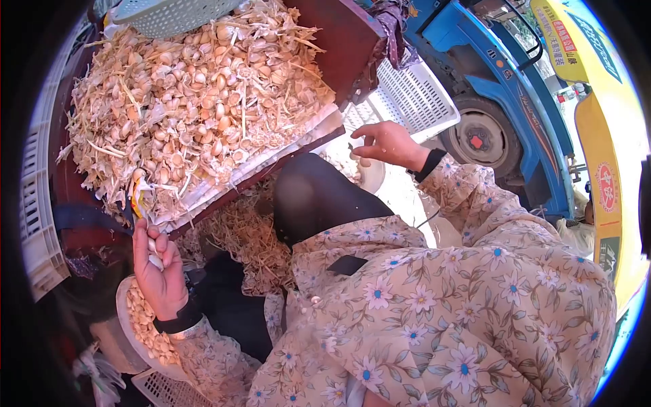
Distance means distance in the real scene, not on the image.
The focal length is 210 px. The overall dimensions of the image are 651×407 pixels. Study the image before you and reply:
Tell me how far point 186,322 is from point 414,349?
0.846 feet

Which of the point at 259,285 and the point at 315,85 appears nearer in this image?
the point at 315,85

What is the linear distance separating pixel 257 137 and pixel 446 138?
0.975m

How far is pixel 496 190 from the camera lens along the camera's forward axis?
247mm

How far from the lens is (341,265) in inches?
12.88

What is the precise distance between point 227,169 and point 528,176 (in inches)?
45.19

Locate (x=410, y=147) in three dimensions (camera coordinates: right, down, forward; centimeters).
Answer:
(12.0, -9.9, 31.9)

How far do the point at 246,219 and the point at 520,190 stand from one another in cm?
178.2

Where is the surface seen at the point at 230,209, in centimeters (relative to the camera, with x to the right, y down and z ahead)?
(-38.3, 0.7, 67.7)

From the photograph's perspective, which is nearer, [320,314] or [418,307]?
[418,307]

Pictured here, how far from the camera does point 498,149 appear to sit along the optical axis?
0.757 meters

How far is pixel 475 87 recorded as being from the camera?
60.8cm

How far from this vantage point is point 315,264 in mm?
366

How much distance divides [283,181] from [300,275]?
7.12 inches

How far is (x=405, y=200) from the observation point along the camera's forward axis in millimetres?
881

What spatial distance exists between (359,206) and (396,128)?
150 mm

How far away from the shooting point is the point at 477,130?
2.522 feet

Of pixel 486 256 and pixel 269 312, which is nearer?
pixel 486 256

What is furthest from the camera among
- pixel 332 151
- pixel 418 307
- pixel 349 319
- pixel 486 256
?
pixel 332 151

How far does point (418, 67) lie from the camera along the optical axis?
0.685m

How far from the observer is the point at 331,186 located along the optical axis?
350 millimetres

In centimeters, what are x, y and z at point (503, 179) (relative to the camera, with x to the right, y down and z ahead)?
(119.4, -20.0, 114.1)

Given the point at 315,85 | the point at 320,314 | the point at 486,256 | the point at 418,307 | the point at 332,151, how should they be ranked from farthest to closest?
the point at 332,151 > the point at 315,85 > the point at 320,314 > the point at 418,307 > the point at 486,256
